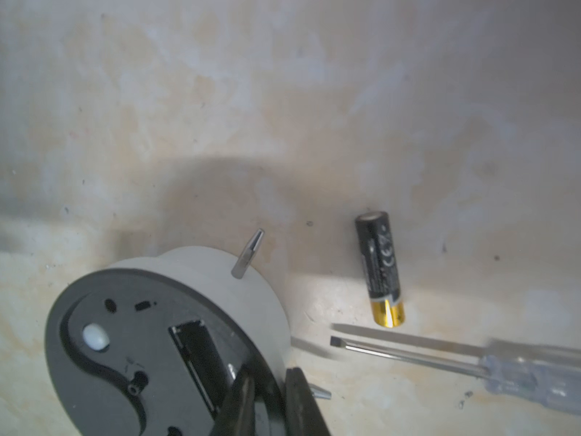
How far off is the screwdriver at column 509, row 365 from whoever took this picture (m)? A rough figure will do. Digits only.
0.11
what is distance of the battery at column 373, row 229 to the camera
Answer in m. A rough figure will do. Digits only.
0.10
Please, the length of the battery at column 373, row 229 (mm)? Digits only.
50
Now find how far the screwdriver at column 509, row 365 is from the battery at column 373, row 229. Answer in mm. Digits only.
89
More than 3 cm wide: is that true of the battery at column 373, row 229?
Nope
